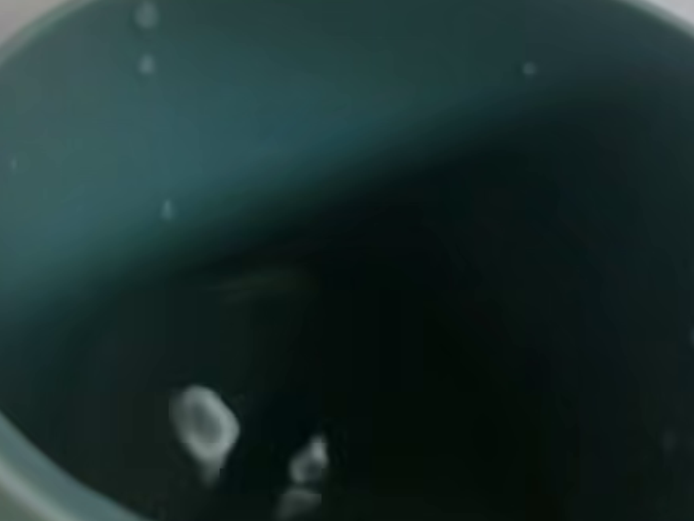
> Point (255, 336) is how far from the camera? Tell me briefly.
The depth at point (255, 336) is 14.0cm.
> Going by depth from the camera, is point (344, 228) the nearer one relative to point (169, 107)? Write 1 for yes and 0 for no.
0
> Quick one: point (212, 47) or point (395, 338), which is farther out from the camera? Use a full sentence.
Between point (212, 47) and point (395, 338), the one that lies farther from the camera is point (395, 338).
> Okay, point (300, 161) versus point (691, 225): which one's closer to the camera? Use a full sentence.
In the comparison between point (300, 161) and point (691, 225), the closer to the camera is point (691, 225).
